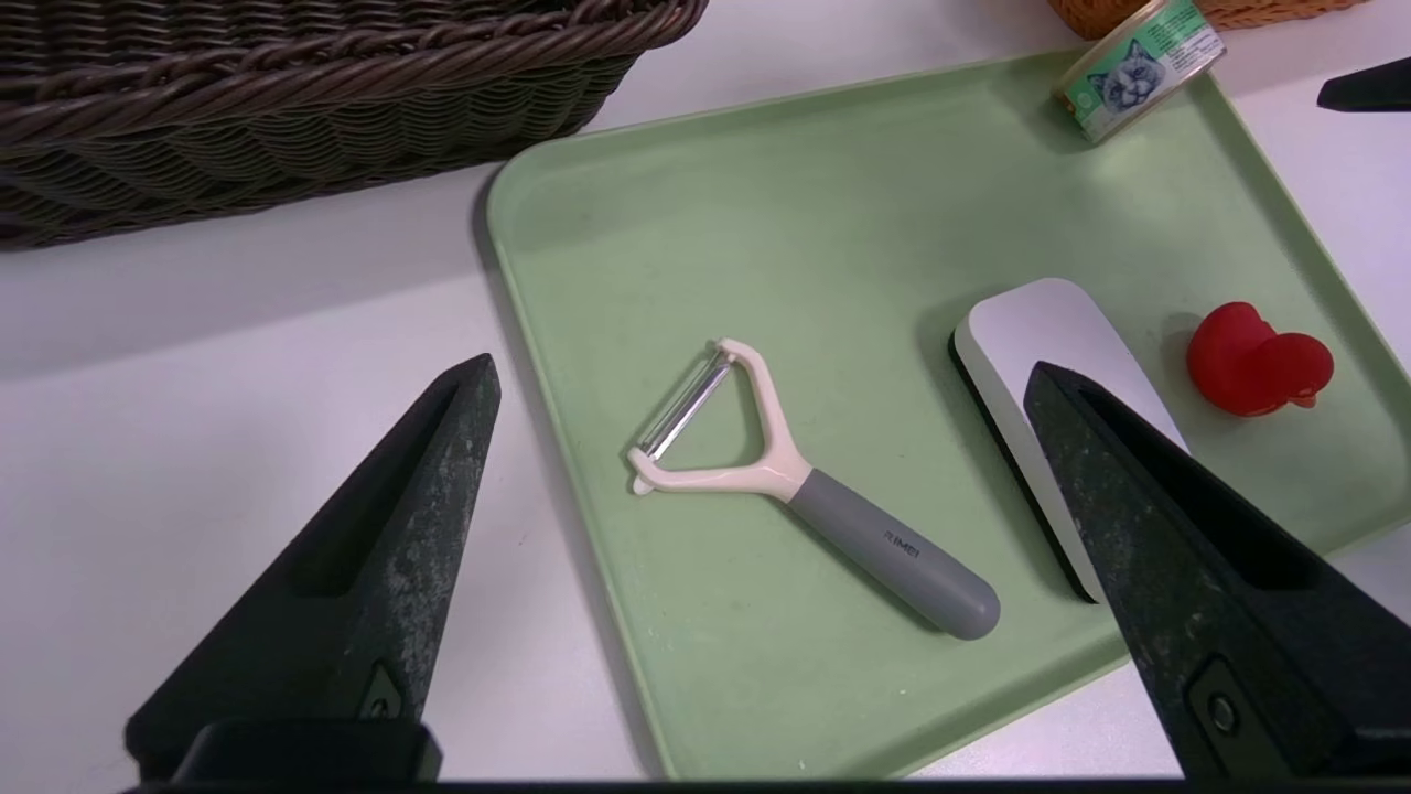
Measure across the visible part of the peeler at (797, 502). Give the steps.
True size ≈ 13.7 cm
Opposite edges: (671, 402), (968, 639)
Size in the image = √((968 - 671)² + (639 - 402)²) = 380 px
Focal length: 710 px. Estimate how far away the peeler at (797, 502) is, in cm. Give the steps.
Depth = focal length · true size / size in the image = 710 · 13.7 / 380 = 25.6 cm
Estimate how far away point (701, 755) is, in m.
0.237
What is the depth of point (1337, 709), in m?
0.062
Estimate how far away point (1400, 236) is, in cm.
37.8
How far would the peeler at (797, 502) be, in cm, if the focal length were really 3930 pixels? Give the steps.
Depth = focal length · true size / size in the image = 3930 · 13.7 / 380 = 141.7 cm
